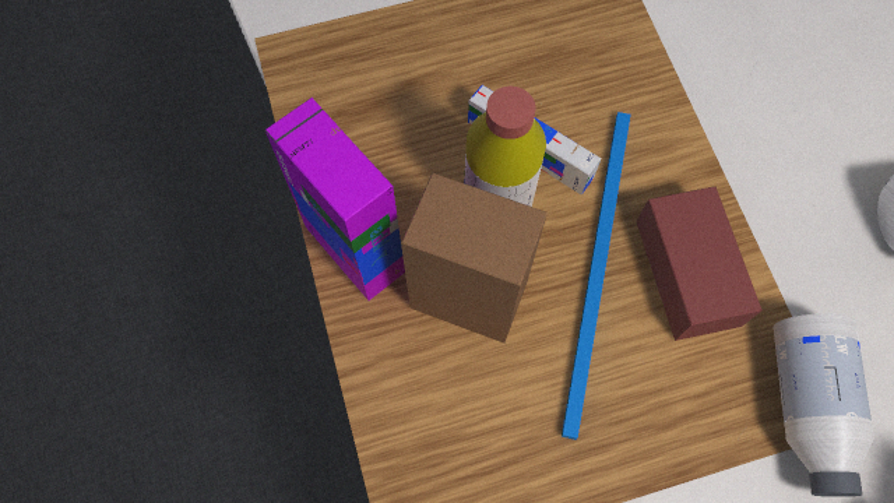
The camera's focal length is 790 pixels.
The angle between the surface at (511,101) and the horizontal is 0°.
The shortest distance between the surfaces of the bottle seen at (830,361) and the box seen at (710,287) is 0.6 in.
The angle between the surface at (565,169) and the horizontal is 89°.
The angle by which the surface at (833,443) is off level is 36°.
